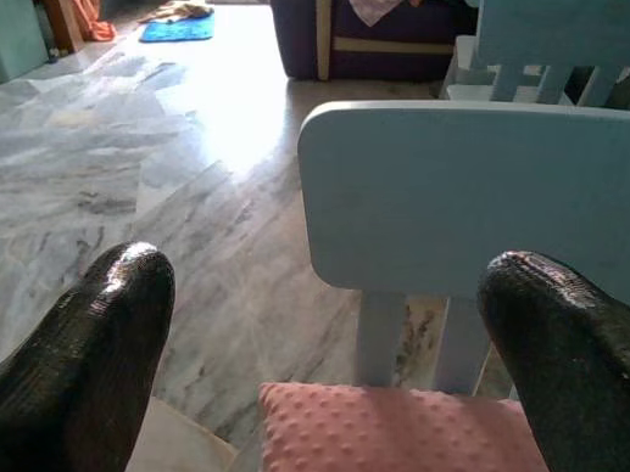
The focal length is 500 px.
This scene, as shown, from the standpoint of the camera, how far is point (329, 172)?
44.6 cm

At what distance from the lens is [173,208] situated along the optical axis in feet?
4.391

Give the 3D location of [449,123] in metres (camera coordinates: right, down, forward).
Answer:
(0.113, -0.095, 0.420)

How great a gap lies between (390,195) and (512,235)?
11.9cm

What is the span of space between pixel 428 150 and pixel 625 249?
0.207 metres

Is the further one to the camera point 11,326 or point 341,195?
point 11,326

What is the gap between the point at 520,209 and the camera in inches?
17.62

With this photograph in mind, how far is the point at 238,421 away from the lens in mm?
887

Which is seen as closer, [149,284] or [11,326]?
[149,284]

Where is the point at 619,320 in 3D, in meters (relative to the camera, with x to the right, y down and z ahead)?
(0.043, 0.012, 0.071)

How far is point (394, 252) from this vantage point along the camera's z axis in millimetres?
479

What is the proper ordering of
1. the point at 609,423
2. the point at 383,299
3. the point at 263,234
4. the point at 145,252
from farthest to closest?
the point at 263,234, the point at 383,299, the point at 145,252, the point at 609,423

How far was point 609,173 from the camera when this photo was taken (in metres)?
0.426

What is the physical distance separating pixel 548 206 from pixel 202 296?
2.684 ft

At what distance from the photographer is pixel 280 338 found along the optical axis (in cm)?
101.8

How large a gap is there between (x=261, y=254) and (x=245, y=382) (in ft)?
1.154

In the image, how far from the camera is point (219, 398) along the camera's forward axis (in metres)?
0.918

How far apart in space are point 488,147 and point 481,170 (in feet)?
0.068

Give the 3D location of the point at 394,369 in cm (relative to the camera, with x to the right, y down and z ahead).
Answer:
(8.9, 15.0, 55.9)

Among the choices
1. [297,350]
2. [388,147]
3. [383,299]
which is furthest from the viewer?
[297,350]

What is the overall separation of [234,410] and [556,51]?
2.937ft

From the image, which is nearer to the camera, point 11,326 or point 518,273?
point 518,273

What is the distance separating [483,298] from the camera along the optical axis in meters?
0.104
